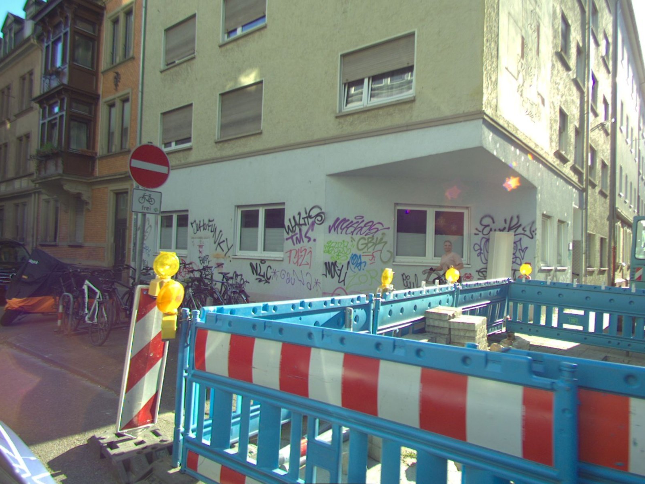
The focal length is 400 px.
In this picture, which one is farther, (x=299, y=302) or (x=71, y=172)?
(x=71, y=172)

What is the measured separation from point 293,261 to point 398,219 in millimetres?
2628

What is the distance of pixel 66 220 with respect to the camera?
17.3 meters

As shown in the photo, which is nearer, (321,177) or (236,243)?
(321,177)

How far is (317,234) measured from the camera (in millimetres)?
9065

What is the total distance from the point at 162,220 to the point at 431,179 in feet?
29.1

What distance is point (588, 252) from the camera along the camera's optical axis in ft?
44.6

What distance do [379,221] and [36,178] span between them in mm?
18314

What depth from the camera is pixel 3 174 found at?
22856 millimetres

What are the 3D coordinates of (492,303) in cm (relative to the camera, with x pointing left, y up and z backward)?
(-289, -103, -682)

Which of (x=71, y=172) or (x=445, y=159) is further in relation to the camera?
(x=71, y=172)

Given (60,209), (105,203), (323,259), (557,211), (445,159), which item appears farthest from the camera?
(60,209)

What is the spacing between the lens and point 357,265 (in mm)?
9002

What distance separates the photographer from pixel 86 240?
1604 cm

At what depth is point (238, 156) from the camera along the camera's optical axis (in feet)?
35.2

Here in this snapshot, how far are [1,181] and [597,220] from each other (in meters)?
29.7

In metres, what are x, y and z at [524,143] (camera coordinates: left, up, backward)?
(-4.29, 2.02, -8.48)

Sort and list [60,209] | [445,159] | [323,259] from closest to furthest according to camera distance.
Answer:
[445,159] → [323,259] → [60,209]

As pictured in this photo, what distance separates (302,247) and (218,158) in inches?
153

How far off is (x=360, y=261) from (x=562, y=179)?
261 inches

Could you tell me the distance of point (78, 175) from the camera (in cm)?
1551

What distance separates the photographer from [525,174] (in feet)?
28.3

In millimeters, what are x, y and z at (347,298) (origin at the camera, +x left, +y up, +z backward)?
(-560, -1216, -8942)
